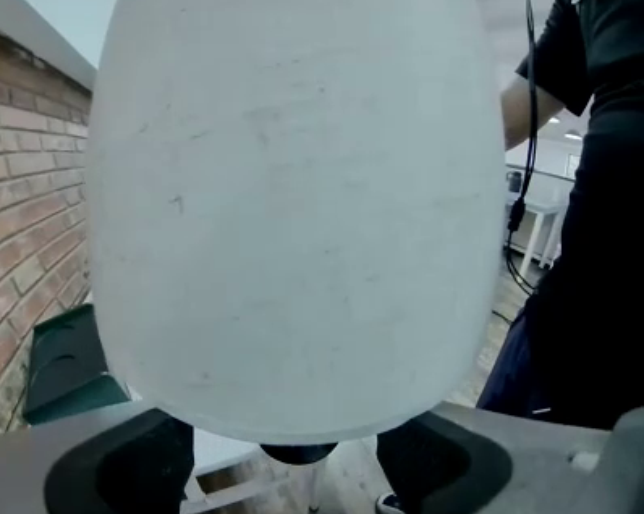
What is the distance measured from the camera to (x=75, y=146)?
0.58 metres

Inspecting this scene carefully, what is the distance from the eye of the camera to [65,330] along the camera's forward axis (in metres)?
0.29

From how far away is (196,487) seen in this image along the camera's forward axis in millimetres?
305

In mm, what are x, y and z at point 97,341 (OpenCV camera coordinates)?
(-352, 132, 282)

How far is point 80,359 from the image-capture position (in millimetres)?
239

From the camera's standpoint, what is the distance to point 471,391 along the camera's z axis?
1.20 meters

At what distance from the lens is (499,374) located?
533 millimetres

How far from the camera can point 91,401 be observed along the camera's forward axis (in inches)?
8.32

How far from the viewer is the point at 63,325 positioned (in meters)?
0.30

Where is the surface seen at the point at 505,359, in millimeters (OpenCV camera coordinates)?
(478, 253, 534)
